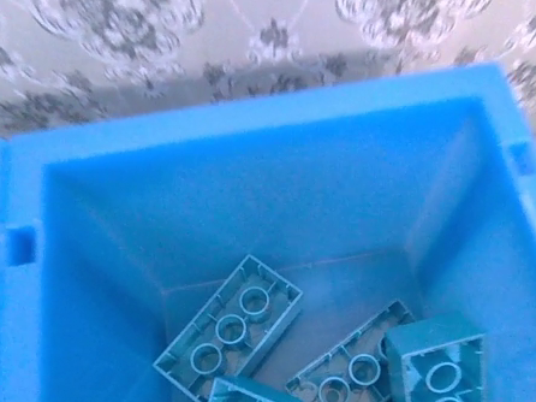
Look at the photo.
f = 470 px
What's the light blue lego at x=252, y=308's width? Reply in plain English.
Around 1.3 inches, I'd say.
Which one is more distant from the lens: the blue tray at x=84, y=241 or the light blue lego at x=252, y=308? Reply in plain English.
Farther: the light blue lego
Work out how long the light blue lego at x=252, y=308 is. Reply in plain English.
Looks like 2.5 inches.
